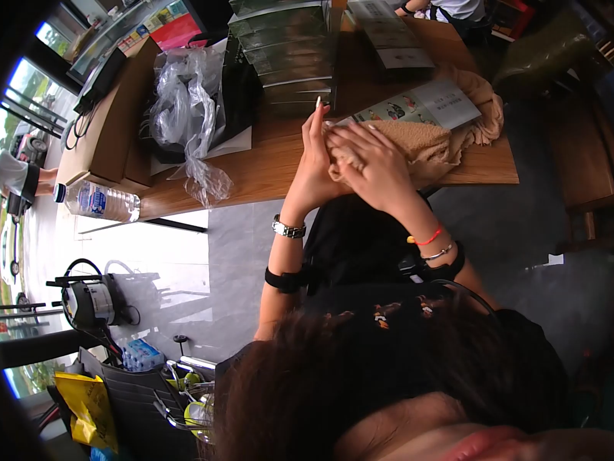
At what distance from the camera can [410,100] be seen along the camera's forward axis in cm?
33.4

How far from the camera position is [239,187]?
401mm

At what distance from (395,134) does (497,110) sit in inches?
9.97

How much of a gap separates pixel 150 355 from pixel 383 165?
5.429 ft

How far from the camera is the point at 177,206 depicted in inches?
16.67

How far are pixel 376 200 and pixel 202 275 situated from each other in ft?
3.897

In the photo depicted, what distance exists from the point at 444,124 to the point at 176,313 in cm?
154.6

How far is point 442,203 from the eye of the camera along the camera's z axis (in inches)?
38.35

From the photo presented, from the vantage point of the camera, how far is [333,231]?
1.950ft

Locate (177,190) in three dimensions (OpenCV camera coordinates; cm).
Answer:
(-25.8, -7.8, 41.3)

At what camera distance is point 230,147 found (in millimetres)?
387

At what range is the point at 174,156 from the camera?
428 millimetres

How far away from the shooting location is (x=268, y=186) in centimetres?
39.0

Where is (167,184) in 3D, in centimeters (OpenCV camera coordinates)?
(-29.1, -9.3, 41.7)

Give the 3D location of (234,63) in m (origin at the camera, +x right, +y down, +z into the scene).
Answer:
(-0.136, -0.285, 0.320)

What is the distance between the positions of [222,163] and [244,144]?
61 mm

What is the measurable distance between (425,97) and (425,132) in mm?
81

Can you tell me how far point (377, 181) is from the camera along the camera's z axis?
0.293 m
